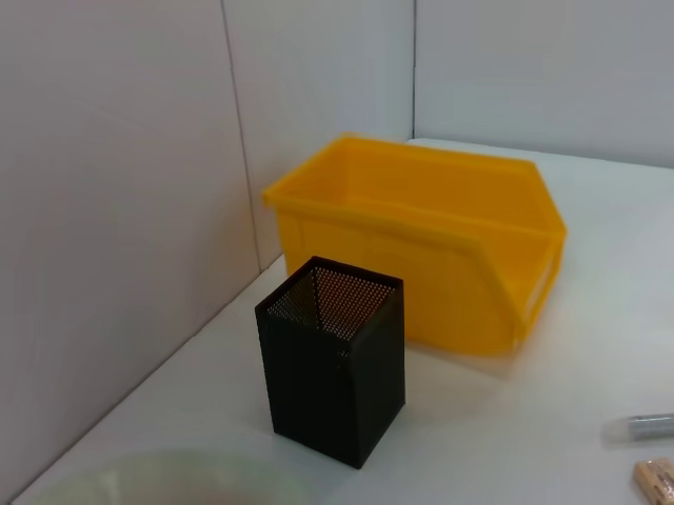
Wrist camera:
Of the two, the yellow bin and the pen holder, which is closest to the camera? pen holder
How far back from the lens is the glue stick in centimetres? 43.3
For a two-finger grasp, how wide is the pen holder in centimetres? 9.7
